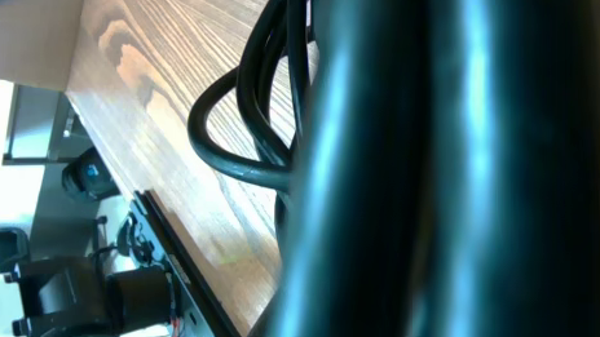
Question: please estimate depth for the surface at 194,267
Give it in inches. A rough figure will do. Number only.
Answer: 19

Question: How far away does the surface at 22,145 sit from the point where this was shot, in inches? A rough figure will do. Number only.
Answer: 87

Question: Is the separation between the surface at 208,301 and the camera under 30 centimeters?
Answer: no

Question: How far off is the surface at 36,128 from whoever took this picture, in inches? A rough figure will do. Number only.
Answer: 87

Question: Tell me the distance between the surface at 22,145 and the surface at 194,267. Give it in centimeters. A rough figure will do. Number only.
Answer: 218

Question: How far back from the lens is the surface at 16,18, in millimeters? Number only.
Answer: 717

